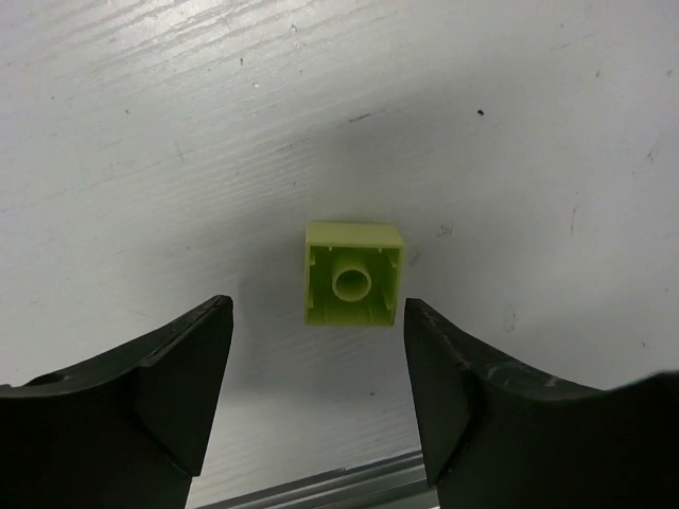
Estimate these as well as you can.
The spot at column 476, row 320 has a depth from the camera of 6.9 inches.
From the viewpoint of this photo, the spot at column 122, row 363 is 3.4 inches away.
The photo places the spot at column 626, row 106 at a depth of 5.6 inches.
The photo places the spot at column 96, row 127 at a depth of 5.4 inches.
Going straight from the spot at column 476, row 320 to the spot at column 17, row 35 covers 7.4 inches.
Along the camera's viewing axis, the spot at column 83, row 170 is 5.6 inches out.
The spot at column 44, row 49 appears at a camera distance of 5.0 inches.
